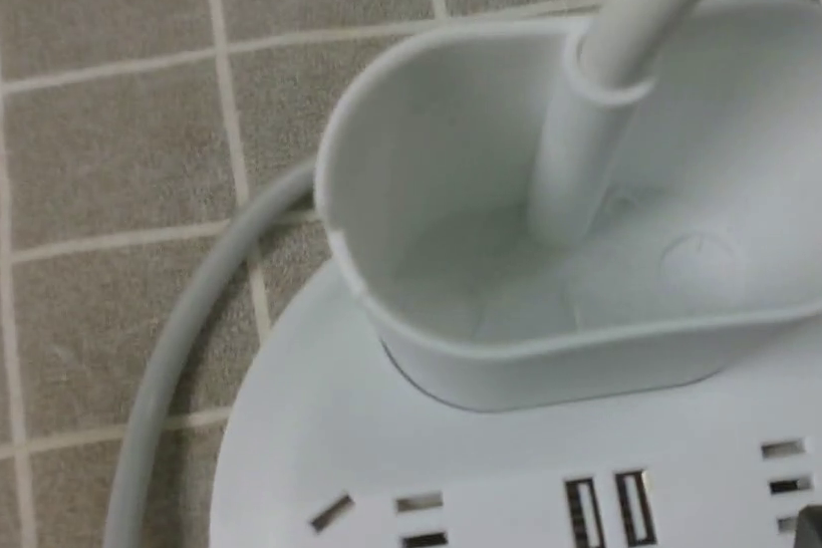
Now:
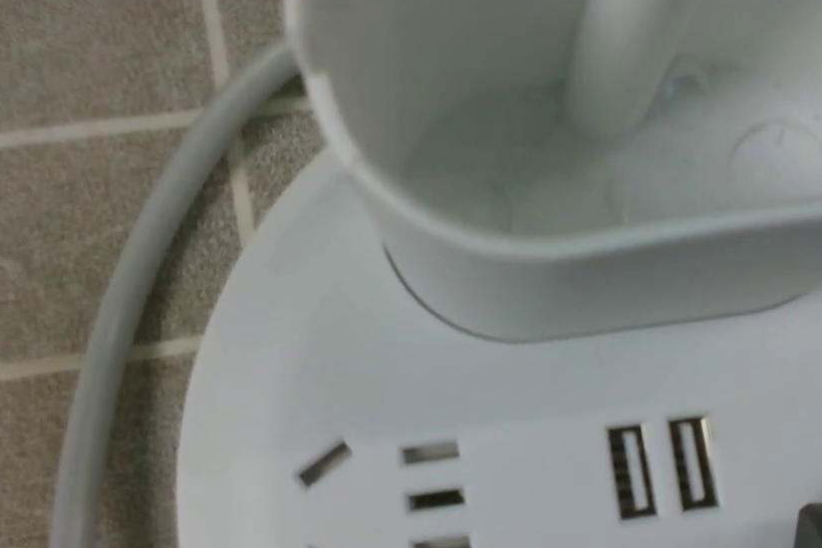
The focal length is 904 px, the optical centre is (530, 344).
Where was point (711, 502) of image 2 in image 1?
[651, 540]
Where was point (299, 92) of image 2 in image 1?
[309, 208]
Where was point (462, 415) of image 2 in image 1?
[445, 472]
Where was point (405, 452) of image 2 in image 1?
[399, 502]
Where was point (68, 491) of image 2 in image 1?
[114, 542]
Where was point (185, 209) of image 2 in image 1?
[212, 302]
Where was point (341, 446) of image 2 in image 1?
[346, 498]
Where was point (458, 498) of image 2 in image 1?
[442, 539]
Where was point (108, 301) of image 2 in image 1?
[148, 381]
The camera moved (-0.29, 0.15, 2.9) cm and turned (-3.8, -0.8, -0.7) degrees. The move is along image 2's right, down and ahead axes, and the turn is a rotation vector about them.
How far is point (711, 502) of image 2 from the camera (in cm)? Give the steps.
In image 1: (651, 540)
Lens distortion: small
With the camera's turn undone = (651, 540) rotated by (3.8, 0.8, 0.7) degrees = (660, 480)
Shift in x = 660 − 711 = -51 px
Pixels from centre = 660 − 530 = 130 px
Depth = (focal length × move right − pixels from centre × move ahead) / shift = (904 × (-0.29) − 130 × 2.9) / (-51) = (-262.16 − 377) / (-51) = -639.16 / (-51) = 12.5 cm
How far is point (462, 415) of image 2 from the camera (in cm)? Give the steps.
In image 1: (445, 472)
Lens distortion: small
With the camera's turn undone = (445, 472) rotated by (3.8, 0.8, 0.7) degrees = (457, 410)
Shift in x = 457 − 462 = -5 px, too small to triangulate
Depth by eye ≈ 12.2 cm
